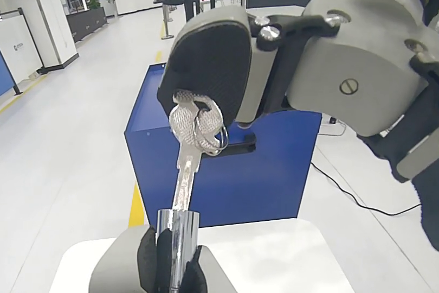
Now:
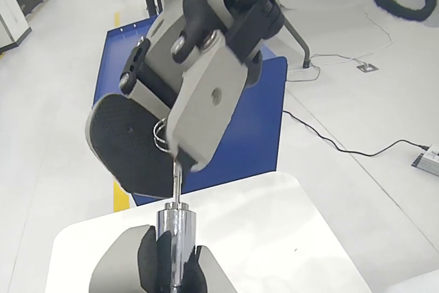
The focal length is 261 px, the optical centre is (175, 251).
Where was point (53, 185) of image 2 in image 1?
[73, 199]
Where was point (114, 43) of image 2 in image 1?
[154, 77]
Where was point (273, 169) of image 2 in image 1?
[294, 215]
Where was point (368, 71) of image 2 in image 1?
hidden
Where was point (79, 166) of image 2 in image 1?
[101, 185]
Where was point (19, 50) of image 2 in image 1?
[64, 72]
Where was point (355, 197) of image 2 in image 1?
[372, 254]
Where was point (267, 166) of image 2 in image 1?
[289, 213]
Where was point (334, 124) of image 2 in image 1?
[355, 179]
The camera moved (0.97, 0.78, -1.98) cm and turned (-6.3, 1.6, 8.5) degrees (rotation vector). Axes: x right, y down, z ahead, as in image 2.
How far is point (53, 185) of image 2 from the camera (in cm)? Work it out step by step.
In image 1: (73, 199)
Lens distortion: small
Without the rotation = (73, 199) rotated by (6.3, -1.6, -8.5) degrees = (53, 185)
Disparity in x = 53 - 53 = 0 px, too small to triangulate
Estimated depth ≈ 185.1 cm
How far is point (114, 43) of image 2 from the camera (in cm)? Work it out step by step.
In image 1: (154, 77)
Lens distortion: too large to triangulate
Estimated depth ≈ 81.9 cm
